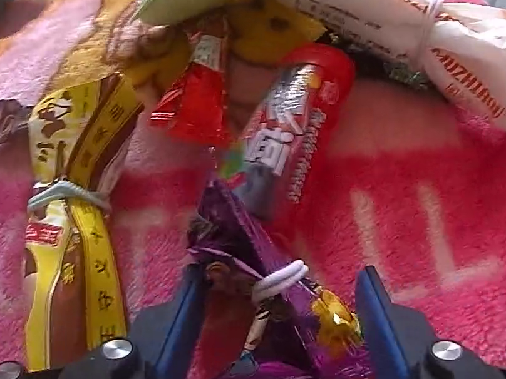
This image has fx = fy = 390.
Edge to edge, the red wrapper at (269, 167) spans three centimetres.
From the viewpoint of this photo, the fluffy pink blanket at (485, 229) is fourteen centimetres away.
